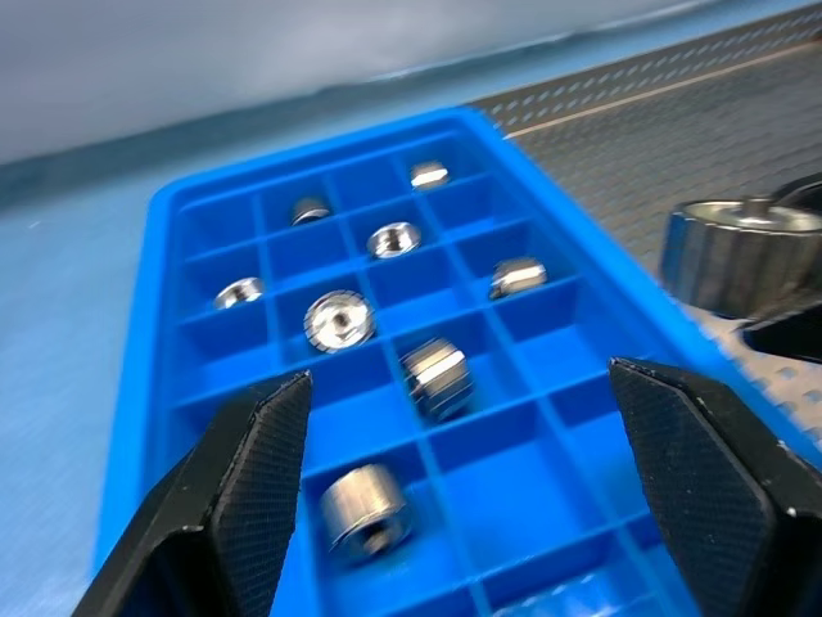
Quick check: the small shiny ribbed metal roller seen at [366, 513] wider than 1 cm? Answer yes or no.

yes

